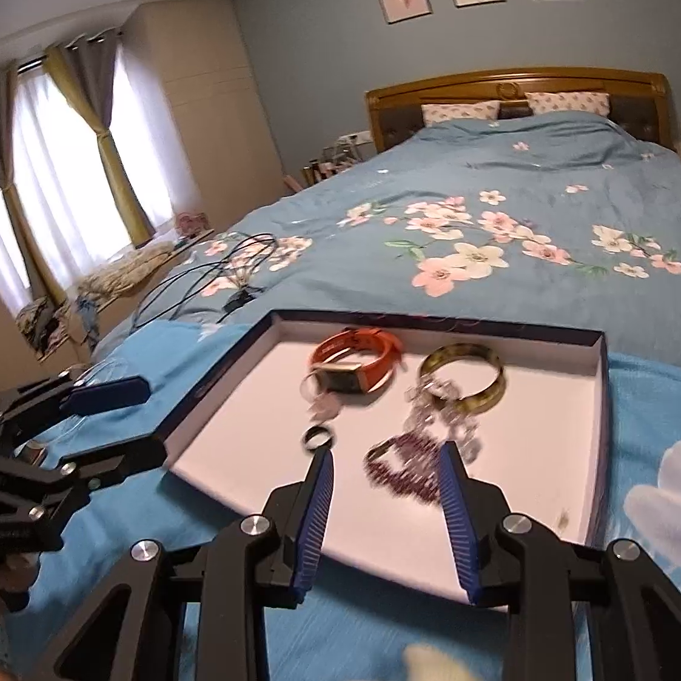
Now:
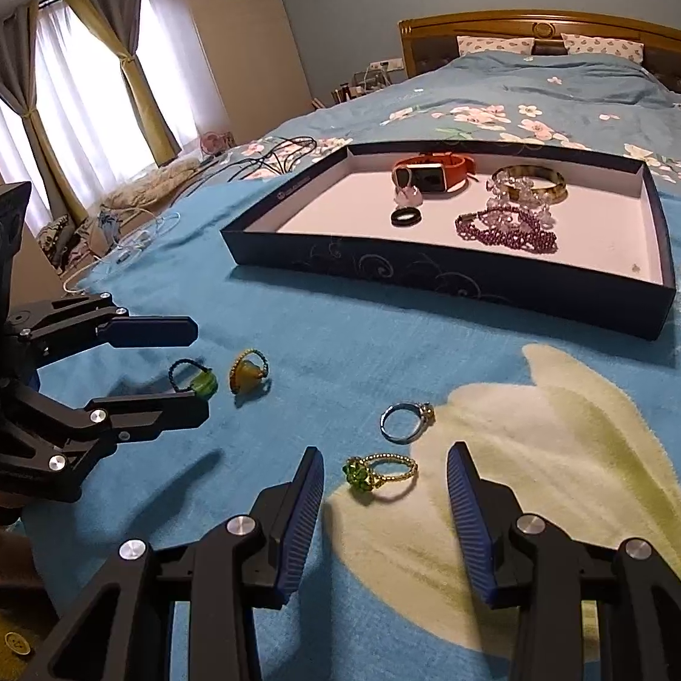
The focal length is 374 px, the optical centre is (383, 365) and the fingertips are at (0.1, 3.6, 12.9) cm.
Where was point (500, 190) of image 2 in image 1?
[423, 401]
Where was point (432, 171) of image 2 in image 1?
[349, 374]
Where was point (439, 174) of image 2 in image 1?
[356, 377]
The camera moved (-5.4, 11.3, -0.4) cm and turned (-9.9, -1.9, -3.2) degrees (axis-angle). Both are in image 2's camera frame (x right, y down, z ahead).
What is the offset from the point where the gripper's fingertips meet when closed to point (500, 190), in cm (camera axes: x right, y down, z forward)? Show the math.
Same point in image 1: (423, 401)
Lens distortion: too large to triangulate
Estimated depth: about 25.5 cm
Right of the camera: about 9.0 cm
Down from the camera: about -13.5 cm
From the fingertips = (right, down, depth) - fingertips = (9.0, -13.5, 25.5) - (0.1, 3.6, 12.9) = (8.9, -17.1, 12.6) cm
Between the fingers? no
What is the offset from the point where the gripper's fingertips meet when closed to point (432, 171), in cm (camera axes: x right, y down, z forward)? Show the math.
Same point in image 1: (349, 374)
Lens distortion: too large to triangulate
Estimated depth: about 26.7 cm
Right of the camera: about 3.9 cm
Down from the camera: about -15.4 cm
From the fingertips = (right, down, depth) - fingertips = (3.9, -15.4, 26.7) - (0.1, 3.6, 12.9) = (3.8, -19.0, 13.8) cm
Between the fingers? no
